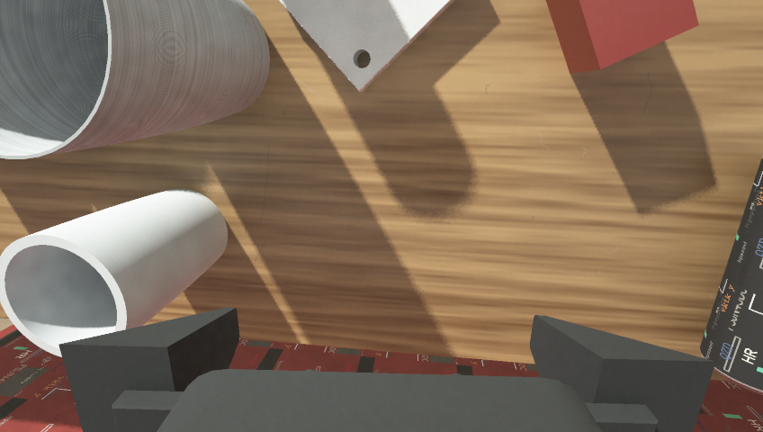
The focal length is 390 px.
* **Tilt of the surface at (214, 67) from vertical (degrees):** 2
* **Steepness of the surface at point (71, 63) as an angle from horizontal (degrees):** 87
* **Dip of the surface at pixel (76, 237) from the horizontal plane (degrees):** 90
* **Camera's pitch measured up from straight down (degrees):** 19
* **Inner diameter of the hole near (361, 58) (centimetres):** 1.0
